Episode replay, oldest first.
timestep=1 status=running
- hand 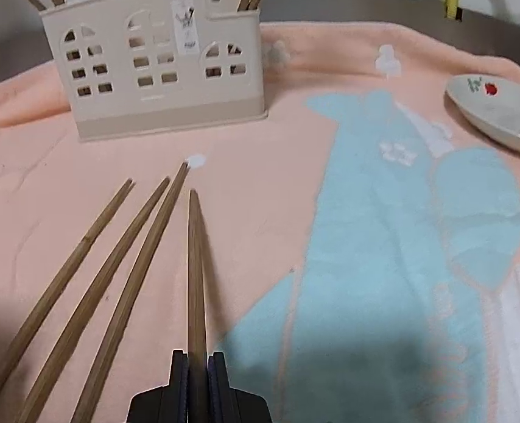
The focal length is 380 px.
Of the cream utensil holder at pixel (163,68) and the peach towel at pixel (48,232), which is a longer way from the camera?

The cream utensil holder

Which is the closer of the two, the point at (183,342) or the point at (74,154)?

The point at (183,342)

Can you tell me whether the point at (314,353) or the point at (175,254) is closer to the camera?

The point at (314,353)

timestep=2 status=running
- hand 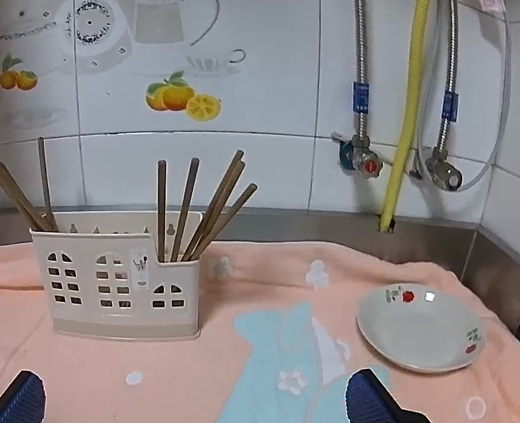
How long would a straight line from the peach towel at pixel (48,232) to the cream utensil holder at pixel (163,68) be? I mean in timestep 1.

Approx. 0.174 m

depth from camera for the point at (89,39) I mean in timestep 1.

Approx. 0.283 m

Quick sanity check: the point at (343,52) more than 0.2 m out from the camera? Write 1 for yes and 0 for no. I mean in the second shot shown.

1

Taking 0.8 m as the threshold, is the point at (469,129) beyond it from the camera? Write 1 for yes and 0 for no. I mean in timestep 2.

0

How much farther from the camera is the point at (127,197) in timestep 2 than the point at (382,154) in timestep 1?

0.214 m

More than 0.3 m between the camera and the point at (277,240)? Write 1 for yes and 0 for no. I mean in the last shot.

1

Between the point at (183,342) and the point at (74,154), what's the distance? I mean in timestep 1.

Approx. 0.244 m

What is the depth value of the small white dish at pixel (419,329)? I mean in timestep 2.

Approx. 0.466 m

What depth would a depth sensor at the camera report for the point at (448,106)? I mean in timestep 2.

Approx. 0.469 m

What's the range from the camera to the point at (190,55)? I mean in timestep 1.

Approx. 0.307 m

